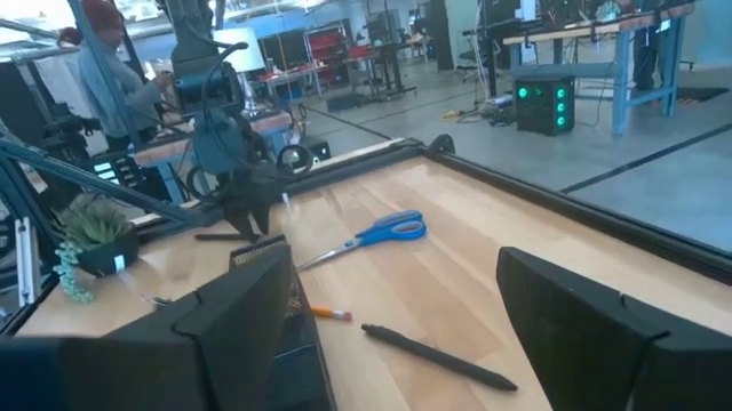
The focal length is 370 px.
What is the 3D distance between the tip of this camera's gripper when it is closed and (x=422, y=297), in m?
0.30

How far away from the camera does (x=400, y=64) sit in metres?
4.59

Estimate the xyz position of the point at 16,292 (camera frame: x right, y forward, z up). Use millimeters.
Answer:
(-585, 613, -149)

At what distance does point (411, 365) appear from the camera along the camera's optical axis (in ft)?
1.03

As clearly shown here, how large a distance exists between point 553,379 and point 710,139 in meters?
3.48

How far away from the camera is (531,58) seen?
3.66m

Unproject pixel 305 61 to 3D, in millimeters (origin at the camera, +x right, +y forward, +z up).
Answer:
(-698, 4230, 1637)

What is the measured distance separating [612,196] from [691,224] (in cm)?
42.8

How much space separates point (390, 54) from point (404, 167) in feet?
13.56

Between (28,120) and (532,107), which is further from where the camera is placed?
(532,107)

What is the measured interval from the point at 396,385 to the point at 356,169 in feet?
1.83

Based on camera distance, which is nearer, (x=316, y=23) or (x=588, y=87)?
(x=588, y=87)

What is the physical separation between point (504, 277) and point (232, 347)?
0.242 ft

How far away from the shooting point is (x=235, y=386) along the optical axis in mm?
68

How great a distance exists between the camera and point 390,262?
0.47 metres

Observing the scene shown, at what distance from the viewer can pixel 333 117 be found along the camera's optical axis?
4358 millimetres

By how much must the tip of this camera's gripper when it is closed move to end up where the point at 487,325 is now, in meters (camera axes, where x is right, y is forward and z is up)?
(0.099, 0.227, -0.093)

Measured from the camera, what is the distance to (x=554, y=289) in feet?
0.27

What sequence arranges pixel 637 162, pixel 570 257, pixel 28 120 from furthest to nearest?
pixel 637 162 → pixel 28 120 → pixel 570 257

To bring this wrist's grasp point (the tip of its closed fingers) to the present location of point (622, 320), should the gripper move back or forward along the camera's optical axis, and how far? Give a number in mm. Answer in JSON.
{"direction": "back", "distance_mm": 44}

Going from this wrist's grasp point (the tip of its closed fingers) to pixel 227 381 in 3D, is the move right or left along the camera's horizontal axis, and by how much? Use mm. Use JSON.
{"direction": "left", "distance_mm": 35}

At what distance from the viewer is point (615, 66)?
9.426 feet

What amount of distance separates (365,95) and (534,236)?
435.4 cm

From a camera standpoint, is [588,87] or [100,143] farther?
[588,87]

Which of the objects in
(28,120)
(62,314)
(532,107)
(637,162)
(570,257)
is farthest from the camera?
(532,107)

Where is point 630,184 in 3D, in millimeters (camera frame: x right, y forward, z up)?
(1613, 2246, 120)

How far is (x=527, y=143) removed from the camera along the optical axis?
3294mm
